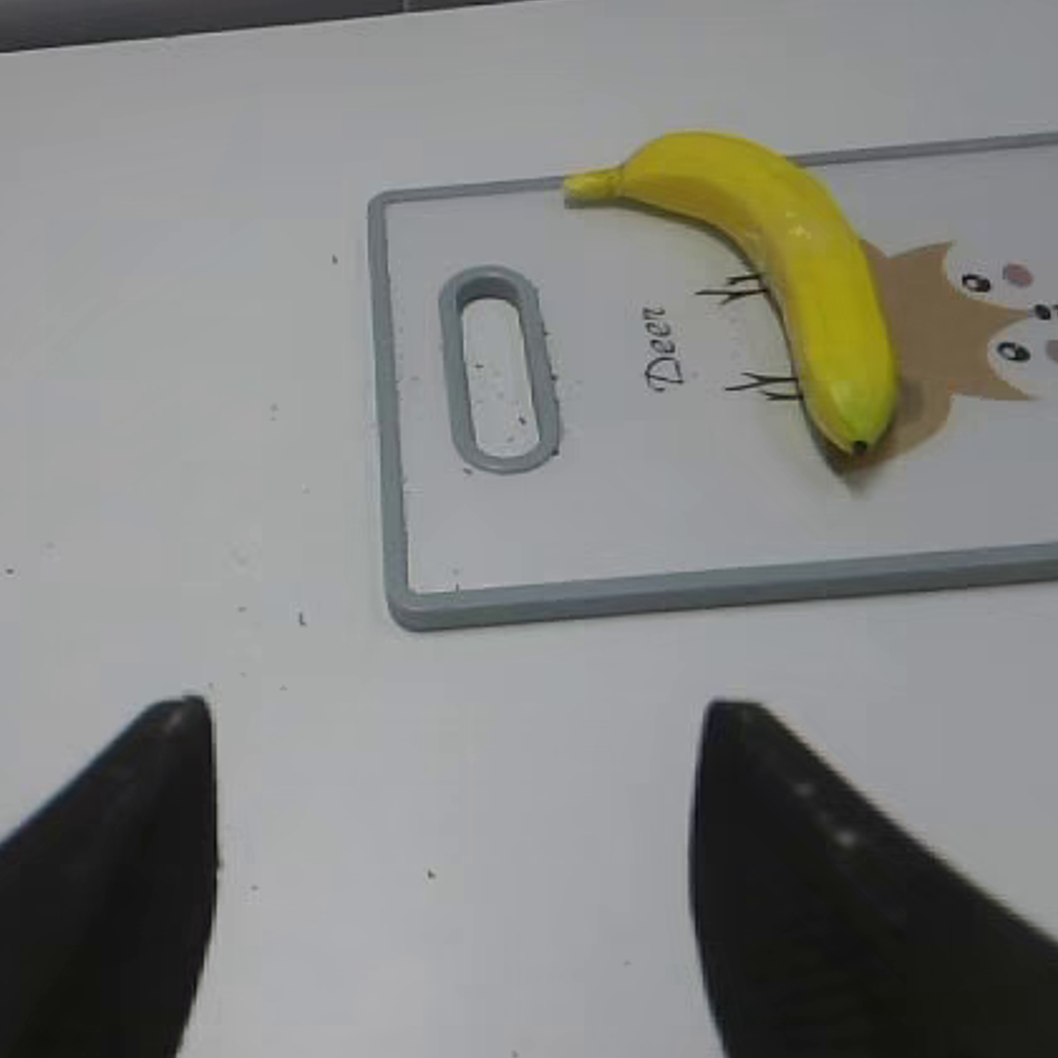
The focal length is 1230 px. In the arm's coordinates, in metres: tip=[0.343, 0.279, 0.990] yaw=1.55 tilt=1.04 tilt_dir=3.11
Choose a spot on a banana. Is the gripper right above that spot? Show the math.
Banana: at (716, 180)
Where the gripper would land: below the image
Gap right in the image ≈ 0.114 m
Gap up in the image ≈ 0.353 m
Image right, in the arm's axes = (cos(yaw), sin(yaw)) = (cos(1.55), sin(1.55)) = (0.021, 1.000)
Image up, in the arm's axes = (-sin(yaw), cos(yaw)) = (-1.000, 0.021)
Move = gap right × image right + gap up × image up = 0.114 × (0.021, 1.000) + 0.353 × (-1.000, 0.021) = (-0.351, 0.121) m
Target = tip + move = (0.343, 0.279) + (-0.351, 0.121) = (-0.008, 0.400) m
Distance to move = √((-0.351)² + 0.121²) = 0.371 m
Lined up (within 0.02 m)? 0.371 ≥ 0.02, so no
